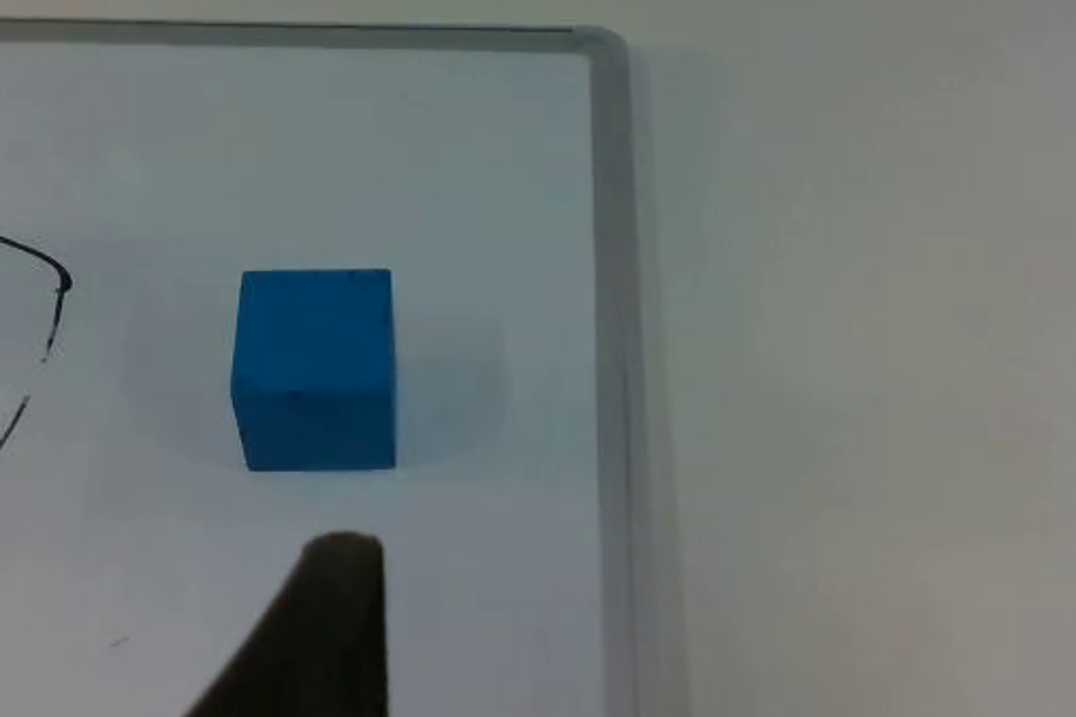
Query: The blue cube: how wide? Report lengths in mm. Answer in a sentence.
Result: For the blue cube, the width is 49 millimeters.
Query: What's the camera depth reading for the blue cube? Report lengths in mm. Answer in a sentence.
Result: In this image, the depth of the blue cube is roughly 394 millimeters.
